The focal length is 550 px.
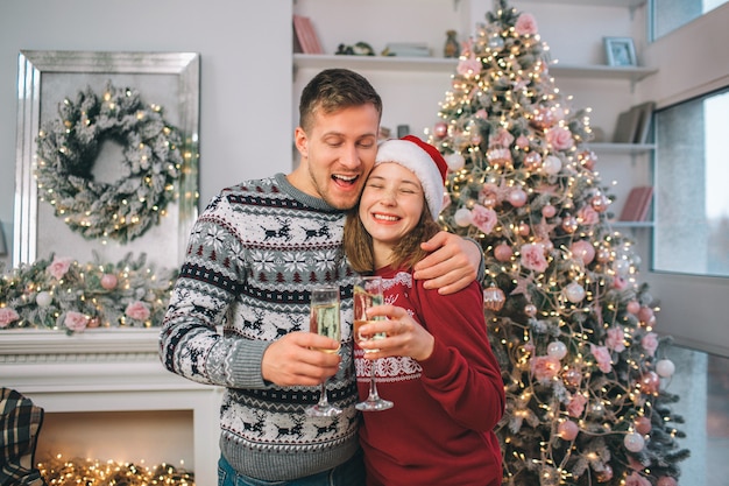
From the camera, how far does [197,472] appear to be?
2.85m

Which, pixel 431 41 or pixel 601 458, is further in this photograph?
pixel 431 41

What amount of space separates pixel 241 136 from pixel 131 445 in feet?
6.30

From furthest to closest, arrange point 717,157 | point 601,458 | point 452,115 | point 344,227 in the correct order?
point 717,157, point 452,115, point 601,458, point 344,227

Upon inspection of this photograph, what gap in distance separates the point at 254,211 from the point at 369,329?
467 millimetres

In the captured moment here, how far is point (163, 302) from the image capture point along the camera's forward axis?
293 centimetres

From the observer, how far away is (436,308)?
1338mm

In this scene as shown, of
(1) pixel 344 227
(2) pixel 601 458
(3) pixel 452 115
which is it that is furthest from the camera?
(3) pixel 452 115

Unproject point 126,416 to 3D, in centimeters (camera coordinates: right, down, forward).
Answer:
(-132, 96, 305)

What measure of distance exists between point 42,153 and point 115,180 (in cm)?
41

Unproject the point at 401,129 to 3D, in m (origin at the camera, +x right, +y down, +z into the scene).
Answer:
(0.25, -0.77, 3.77)

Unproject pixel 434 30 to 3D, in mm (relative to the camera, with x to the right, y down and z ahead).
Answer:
(508, -1527, 3967)

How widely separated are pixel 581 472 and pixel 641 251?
239cm

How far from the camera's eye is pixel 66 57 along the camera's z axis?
10.9 feet

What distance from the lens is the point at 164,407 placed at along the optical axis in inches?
113

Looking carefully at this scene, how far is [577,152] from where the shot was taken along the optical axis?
114 inches

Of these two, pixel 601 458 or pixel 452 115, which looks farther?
pixel 452 115

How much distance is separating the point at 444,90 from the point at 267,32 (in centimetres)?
129

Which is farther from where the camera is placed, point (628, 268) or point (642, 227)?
point (642, 227)

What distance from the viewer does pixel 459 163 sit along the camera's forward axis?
2.76 metres

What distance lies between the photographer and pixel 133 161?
127 inches

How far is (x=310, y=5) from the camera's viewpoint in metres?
3.89

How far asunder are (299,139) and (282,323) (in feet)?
1.64
